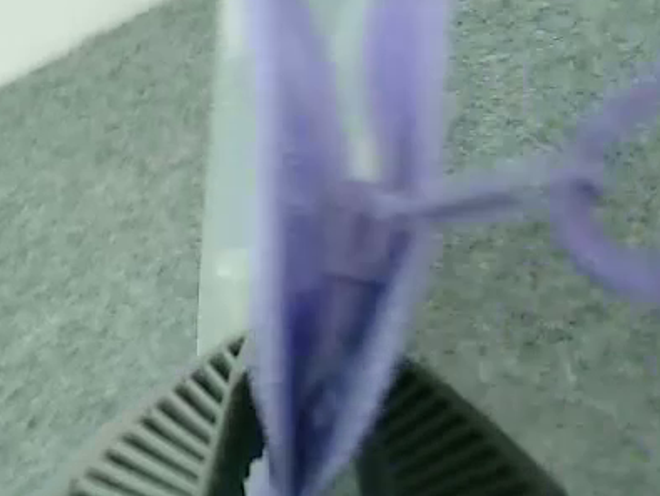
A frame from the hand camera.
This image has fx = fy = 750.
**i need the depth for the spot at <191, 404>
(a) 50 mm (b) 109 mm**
(b)

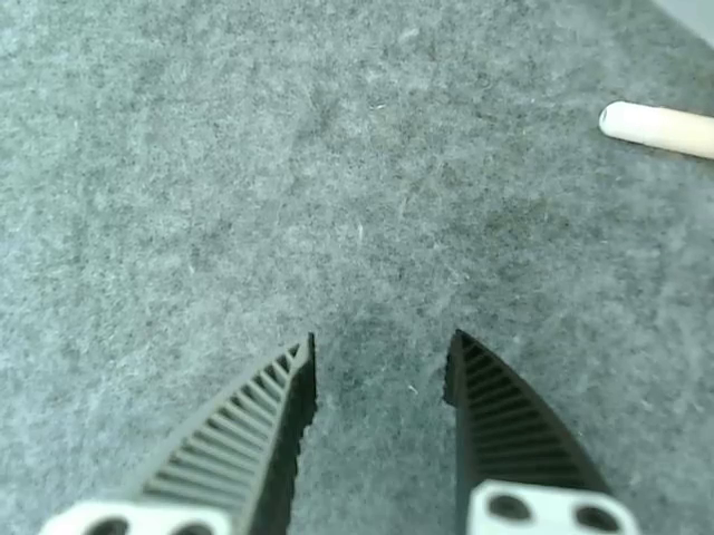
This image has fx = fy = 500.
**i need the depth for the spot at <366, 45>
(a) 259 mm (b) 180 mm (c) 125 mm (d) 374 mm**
(b)

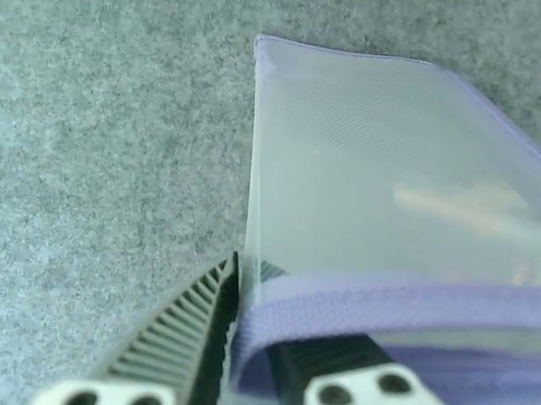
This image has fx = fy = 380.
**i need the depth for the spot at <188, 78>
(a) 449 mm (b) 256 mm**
(b)

